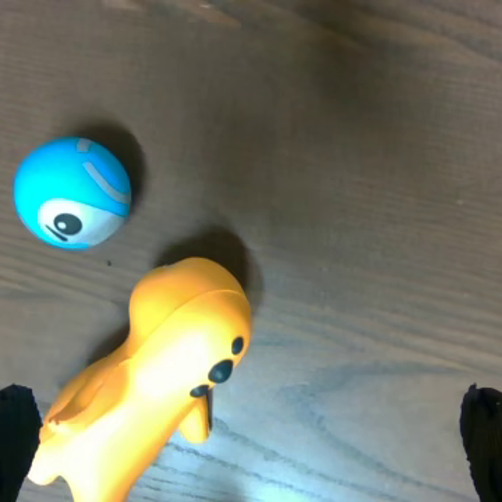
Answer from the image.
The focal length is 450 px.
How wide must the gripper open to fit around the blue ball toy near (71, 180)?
~5.5 cm
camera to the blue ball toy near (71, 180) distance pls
~21.8 cm
